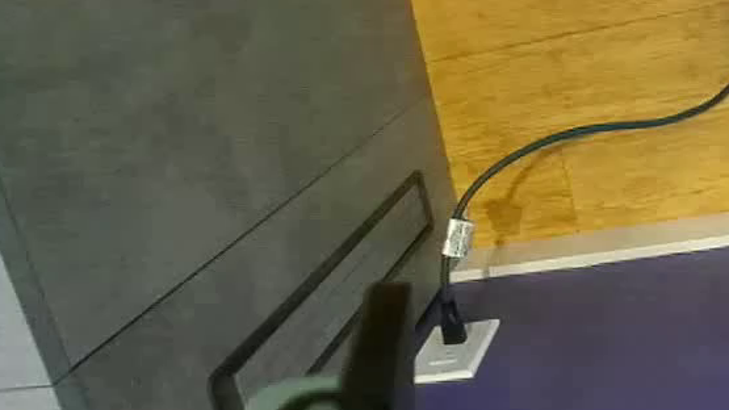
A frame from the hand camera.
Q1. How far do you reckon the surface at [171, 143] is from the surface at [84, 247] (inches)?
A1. 4.1 in.

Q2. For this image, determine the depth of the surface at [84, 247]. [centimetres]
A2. 52.2 cm.

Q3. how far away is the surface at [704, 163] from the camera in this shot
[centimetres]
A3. 96.5 cm.

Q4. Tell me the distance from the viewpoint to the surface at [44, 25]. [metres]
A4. 0.516 m.

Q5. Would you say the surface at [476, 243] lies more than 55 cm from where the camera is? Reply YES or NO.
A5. YES.

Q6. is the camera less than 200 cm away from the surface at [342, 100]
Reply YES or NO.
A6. YES.

